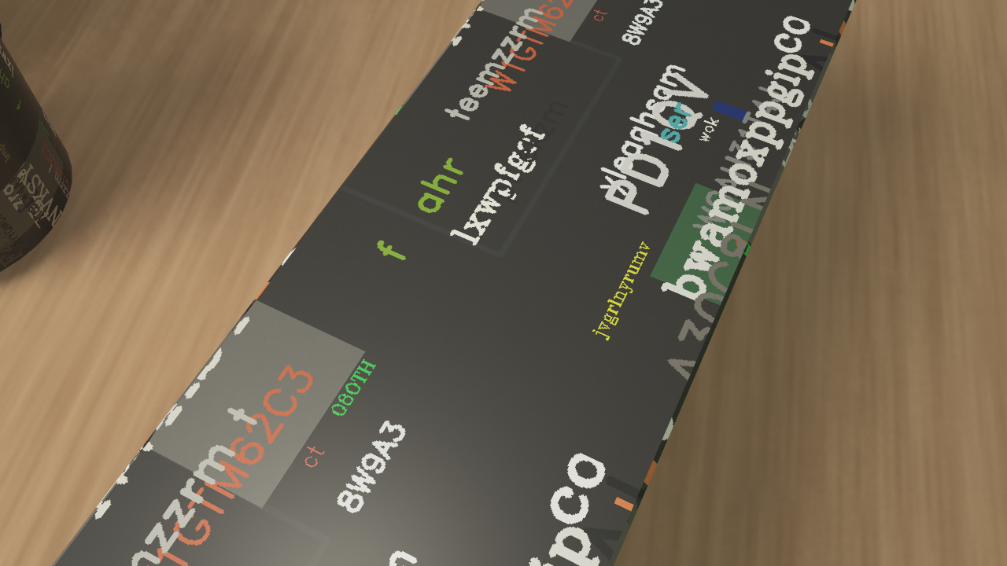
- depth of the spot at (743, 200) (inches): 6.8
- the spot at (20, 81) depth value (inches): 8.9
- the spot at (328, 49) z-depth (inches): 11.4
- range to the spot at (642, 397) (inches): 5.9
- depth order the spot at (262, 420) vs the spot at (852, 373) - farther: spot at (852, 373)
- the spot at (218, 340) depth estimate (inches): 9.2
